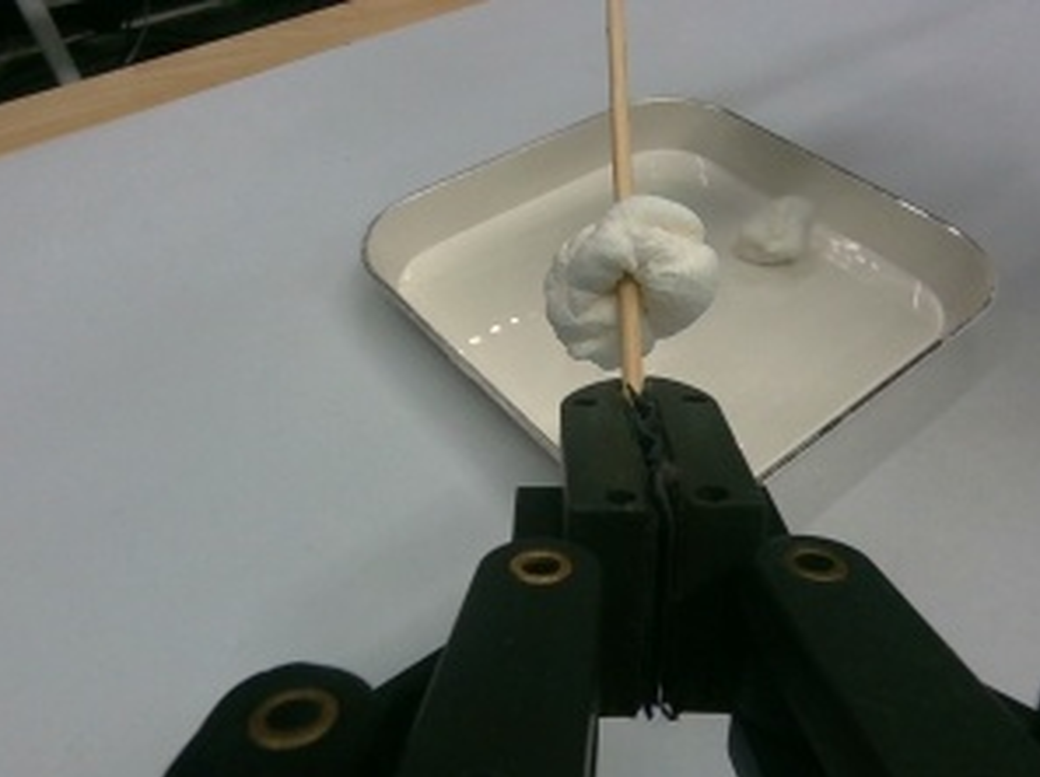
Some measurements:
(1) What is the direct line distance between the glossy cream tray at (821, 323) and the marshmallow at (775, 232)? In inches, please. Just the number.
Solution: 1.7
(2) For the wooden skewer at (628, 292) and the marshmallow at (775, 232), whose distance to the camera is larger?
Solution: marshmallow
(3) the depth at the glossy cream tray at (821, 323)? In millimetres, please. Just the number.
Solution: 233
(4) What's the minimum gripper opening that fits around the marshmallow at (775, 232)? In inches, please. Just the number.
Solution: 0.9
